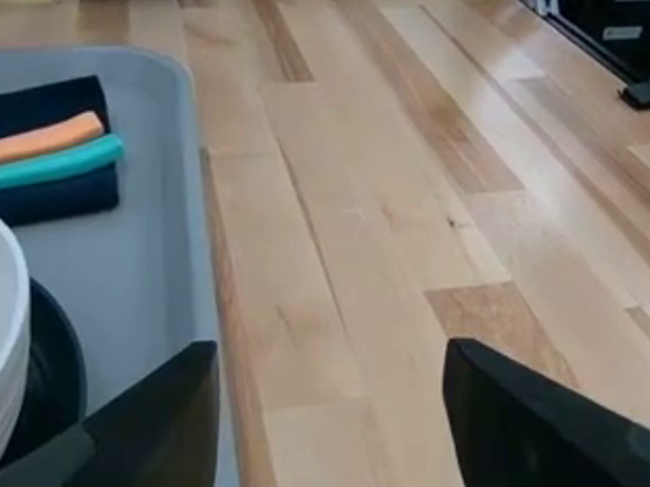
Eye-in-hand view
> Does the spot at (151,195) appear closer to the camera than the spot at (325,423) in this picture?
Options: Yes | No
No
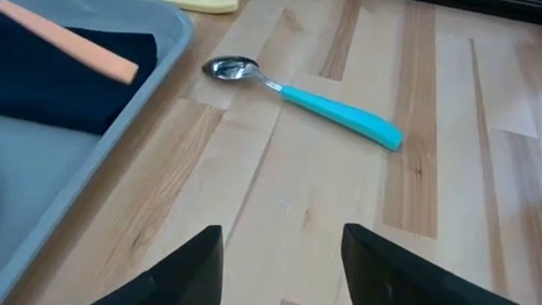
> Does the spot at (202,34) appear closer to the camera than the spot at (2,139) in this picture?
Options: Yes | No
No
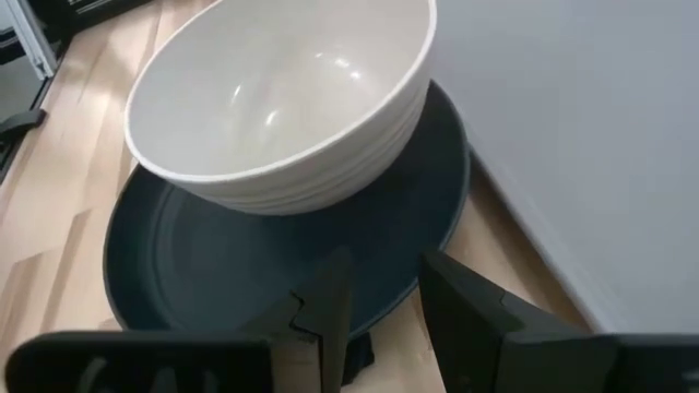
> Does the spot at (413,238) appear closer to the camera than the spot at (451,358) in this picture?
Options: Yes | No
No
